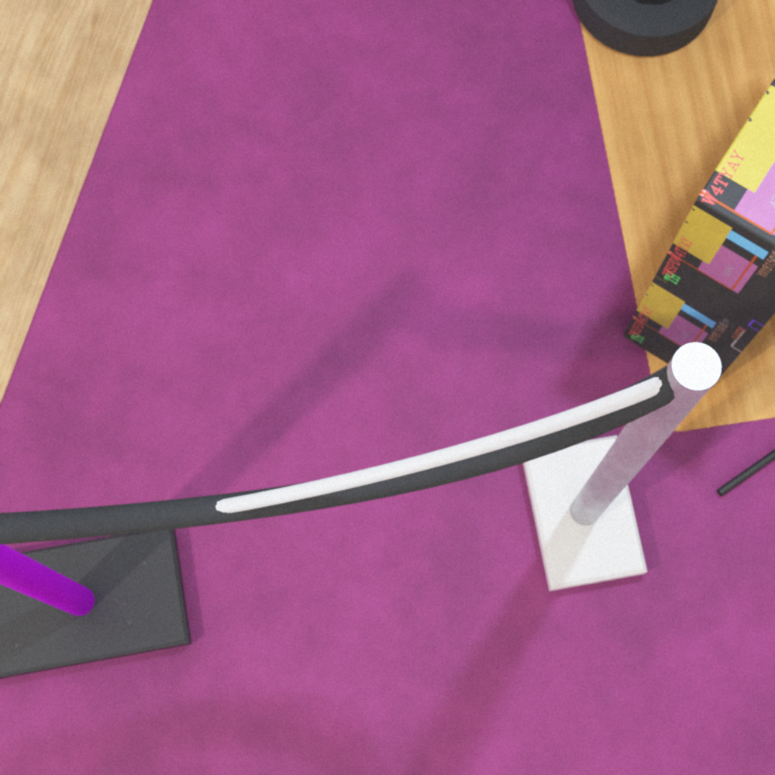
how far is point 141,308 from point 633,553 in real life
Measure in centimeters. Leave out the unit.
33.5
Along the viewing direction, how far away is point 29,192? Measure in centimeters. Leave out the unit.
179.0
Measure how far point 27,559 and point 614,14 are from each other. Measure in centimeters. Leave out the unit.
49.3
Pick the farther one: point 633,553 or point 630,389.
point 633,553
